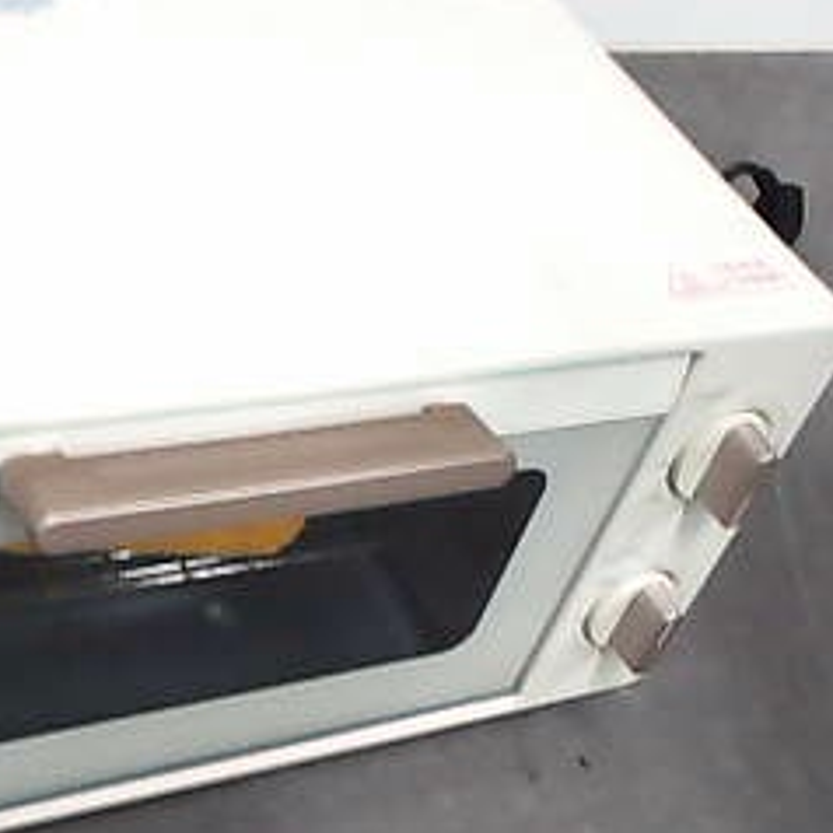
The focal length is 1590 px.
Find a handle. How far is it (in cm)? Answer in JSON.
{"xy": [113, 498], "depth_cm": 37.0}
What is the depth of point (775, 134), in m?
1.020
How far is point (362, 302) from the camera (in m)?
0.431
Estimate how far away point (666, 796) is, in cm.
62.1
